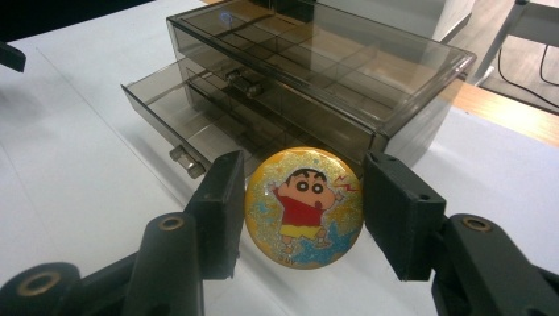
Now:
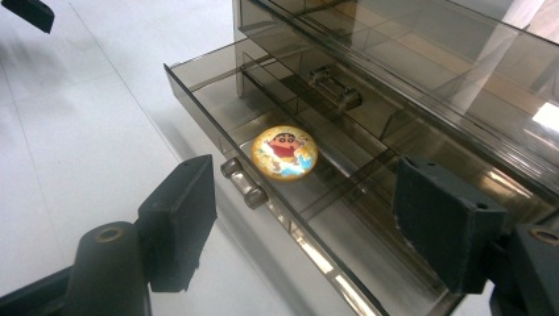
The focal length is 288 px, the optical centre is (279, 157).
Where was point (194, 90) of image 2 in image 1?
[149, 103]
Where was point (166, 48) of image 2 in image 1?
[126, 74]
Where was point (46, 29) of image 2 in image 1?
[20, 69]
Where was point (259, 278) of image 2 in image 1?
hidden
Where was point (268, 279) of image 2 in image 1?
hidden
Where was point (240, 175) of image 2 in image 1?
[183, 156]
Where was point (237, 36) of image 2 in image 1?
[178, 56]
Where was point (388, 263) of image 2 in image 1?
hidden
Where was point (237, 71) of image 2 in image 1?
[184, 84]
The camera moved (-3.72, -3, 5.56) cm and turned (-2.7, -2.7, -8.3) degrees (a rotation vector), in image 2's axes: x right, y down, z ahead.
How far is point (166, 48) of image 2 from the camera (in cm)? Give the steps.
In image 1: (126, 74)
Lens distortion: small
With the camera's turn undone = (126, 74) rotated by (2.7, 2.7, 8.3) degrees = (155, 41)
Parallax in x = 155 − 166 = -11 px
Pixels from centre = 155 − 279 = -124 px
Depth = (focal length × move right − pixels from centre × move ahead) ÷ parallax = (288 × (-3.72) − (-124) × 5.56) ÷ (-11) = (-1071.36 − (-689.44)) ÷ (-11) = -381.92 ÷ (-11) = 34.7 cm
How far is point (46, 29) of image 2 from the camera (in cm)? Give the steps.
In image 1: (20, 69)
Lens distortion: small
With the camera's turn undone = (20, 69) rotated by (2.7, 2.7, 8.3) degrees = (55, 23)
Parallax in x = 55 − 46 = 9 px, too small to triangulate
Estimated depth ≈ 27.5 cm
